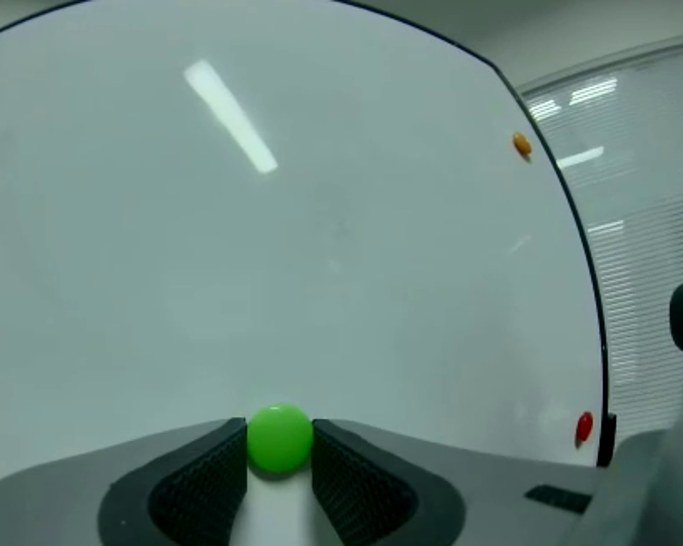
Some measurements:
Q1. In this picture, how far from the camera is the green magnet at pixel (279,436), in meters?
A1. Roughly 0.090 m.

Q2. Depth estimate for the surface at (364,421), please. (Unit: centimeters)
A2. Roughly 11.3 cm.

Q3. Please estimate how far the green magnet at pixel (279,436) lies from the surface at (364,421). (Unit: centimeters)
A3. Roughly 4.4 cm.

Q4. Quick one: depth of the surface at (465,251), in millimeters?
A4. Roughly 172 mm.

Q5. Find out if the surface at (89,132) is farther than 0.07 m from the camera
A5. Yes.

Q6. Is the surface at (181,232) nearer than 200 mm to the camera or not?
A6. Yes.

